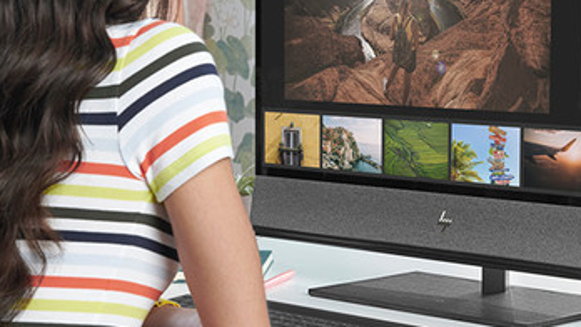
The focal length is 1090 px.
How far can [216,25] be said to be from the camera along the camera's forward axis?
12.6 ft

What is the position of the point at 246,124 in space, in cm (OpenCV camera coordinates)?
(-15, -13, 371)

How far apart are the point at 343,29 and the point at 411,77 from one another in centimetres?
14

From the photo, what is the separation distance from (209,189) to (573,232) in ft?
1.88

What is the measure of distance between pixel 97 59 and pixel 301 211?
0.70 metres

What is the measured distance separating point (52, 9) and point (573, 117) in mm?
660

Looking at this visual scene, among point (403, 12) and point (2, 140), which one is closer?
point (2, 140)

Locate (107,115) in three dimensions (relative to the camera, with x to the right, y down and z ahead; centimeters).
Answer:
(-16, -4, 94)

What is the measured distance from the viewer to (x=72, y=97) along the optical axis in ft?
3.08

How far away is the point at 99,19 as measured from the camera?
3.16 ft

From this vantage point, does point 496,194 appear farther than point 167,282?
Yes

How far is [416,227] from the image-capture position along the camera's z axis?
1473mm

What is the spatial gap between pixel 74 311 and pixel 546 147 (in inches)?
25.4

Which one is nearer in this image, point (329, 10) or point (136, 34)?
point (136, 34)

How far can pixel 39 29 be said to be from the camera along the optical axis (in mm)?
957

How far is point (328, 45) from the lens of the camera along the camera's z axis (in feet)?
5.07

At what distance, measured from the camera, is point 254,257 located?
38.5 inches

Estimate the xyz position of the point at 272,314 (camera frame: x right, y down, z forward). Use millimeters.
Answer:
(-21, 188, 1368)

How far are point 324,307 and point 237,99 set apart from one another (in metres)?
2.32

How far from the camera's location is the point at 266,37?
1630mm

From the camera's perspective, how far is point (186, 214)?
3.09ft
